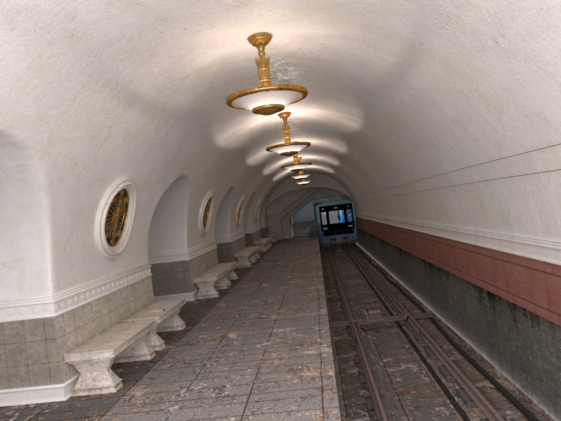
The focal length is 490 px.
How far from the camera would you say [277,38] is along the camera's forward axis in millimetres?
6023

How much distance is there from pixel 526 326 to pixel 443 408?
1634 mm

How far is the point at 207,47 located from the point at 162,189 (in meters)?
3.90

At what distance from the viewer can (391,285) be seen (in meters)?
16.1

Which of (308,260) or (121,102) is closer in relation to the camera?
(121,102)

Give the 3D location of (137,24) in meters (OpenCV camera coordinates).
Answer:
(-1.35, -1.75, 4.59)

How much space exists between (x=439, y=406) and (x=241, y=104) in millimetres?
4990

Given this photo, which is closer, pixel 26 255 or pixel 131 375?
pixel 26 255

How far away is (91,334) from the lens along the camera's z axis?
6.43 meters

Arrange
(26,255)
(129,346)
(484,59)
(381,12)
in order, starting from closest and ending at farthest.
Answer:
(484,59)
(381,12)
(26,255)
(129,346)

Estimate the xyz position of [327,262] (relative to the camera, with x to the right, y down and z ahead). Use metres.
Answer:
(2.40, 2.65, 24.63)

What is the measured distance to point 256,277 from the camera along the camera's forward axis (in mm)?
14369

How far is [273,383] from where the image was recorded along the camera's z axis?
5343 millimetres

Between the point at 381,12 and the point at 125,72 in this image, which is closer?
the point at 381,12

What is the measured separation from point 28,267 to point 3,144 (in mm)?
1695

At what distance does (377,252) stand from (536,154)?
17031 mm

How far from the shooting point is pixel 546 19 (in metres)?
3.47

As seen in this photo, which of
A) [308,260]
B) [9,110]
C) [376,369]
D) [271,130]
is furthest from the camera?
[308,260]

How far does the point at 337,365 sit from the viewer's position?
346 inches

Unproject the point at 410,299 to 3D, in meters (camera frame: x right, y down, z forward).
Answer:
(3.56, 2.44, 13.31)

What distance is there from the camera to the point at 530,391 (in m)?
6.47

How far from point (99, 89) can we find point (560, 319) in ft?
18.0

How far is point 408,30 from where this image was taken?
5.00m
